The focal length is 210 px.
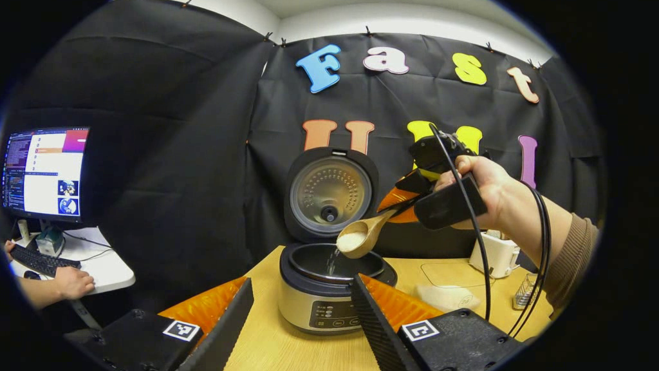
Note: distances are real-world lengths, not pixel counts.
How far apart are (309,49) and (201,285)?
1.52 m

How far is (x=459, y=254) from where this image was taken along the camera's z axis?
0.71 m

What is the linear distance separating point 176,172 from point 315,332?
76.7cm

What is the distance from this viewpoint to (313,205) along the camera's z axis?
46.5 centimetres

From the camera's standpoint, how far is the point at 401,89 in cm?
76.5

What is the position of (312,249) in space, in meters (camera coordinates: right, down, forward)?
(-0.035, 0.155, 0.416)

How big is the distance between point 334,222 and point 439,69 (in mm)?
910

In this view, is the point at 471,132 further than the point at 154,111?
Yes

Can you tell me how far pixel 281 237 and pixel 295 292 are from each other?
0.64 meters

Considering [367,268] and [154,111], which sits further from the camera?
[154,111]

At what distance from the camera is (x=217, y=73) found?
27.98 inches

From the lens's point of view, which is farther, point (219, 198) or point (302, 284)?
point (219, 198)

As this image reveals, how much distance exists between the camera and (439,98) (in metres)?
0.71

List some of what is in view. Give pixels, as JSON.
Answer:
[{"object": "counter", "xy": [290, 366]}, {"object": "chopstick holder", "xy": [522, 292]}]

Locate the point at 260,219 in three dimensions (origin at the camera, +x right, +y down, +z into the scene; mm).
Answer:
(-320, 182, 896)

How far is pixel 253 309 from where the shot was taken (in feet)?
1.08

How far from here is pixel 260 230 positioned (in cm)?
89.1

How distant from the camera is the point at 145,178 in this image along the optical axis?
0.53m
